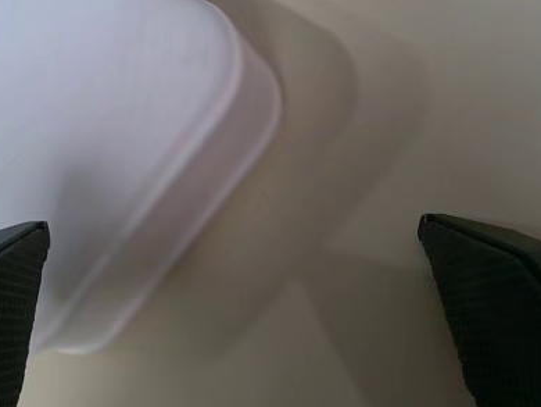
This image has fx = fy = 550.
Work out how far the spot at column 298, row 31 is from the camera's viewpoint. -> 12.2 centimetres
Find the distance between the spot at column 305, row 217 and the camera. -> 11.2 centimetres
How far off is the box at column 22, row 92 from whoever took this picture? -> 11.5 centimetres
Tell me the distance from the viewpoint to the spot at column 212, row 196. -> 11.6 centimetres
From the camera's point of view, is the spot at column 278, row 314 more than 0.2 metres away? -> No
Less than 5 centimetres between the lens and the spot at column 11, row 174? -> No
